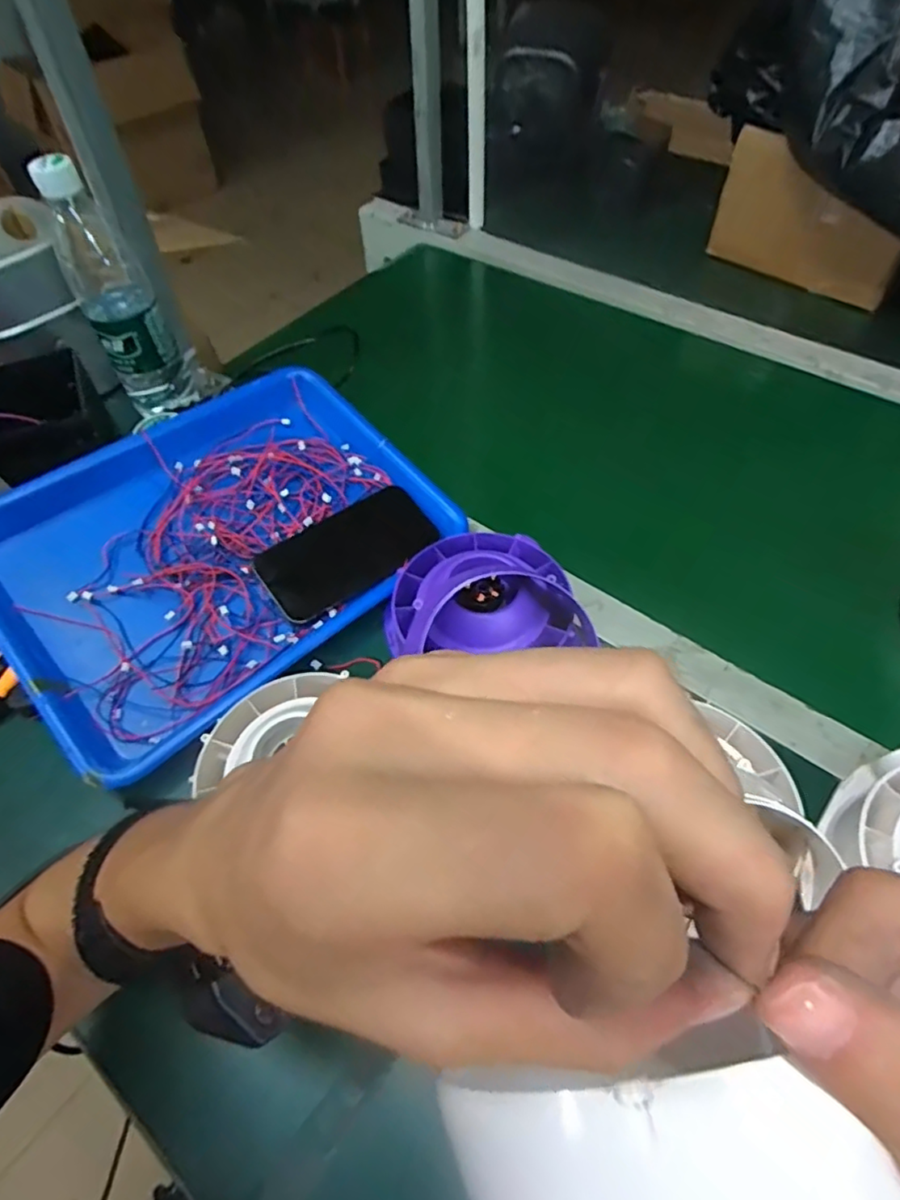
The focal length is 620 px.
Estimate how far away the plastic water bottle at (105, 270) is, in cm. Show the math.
Opposite edges: (37, 157), (178, 409)
Real size ≈ 27.0 cm
Apparent size = √((178 - 37)² + (409 - 157)²) = 289 px
Distance from the camera = focal length × real size / apparent size = 620 × 27.0 / 289 = 57.9 cm
